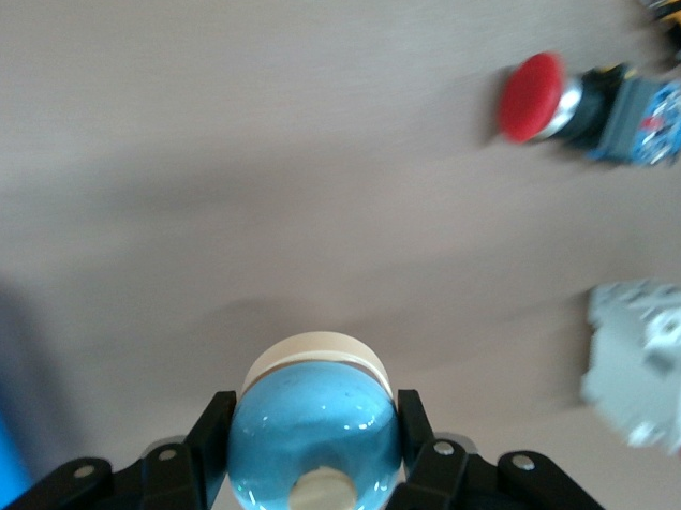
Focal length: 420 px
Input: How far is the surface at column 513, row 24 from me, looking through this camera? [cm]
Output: 19.0 cm.
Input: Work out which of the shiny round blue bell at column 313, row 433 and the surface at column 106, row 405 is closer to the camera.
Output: The shiny round blue bell at column 313, row 433.
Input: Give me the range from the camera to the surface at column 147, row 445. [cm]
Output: 24.7 cm.
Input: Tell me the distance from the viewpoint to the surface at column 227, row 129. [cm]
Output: 19.6 cm.
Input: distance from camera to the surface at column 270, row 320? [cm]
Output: 22.8 cm.
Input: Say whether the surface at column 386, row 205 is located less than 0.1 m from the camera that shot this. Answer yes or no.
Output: No.
